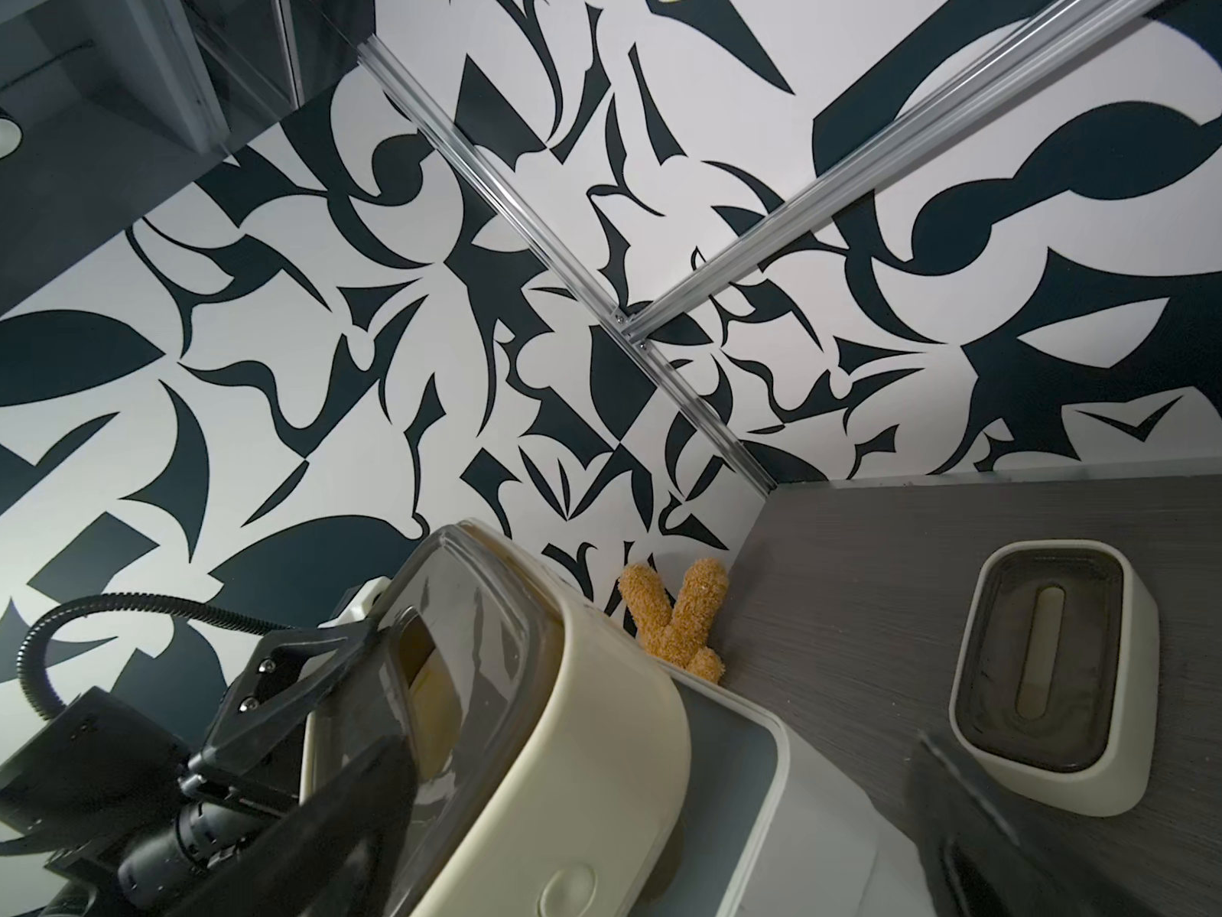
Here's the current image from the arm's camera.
- Distance of the brown plush bunny seen at (671, 629) from the lens in cm?
- ~81.0 cm
- Okay, and how long is the dark lid seen at (1032, 709) in cm?
- ~18.0 cm
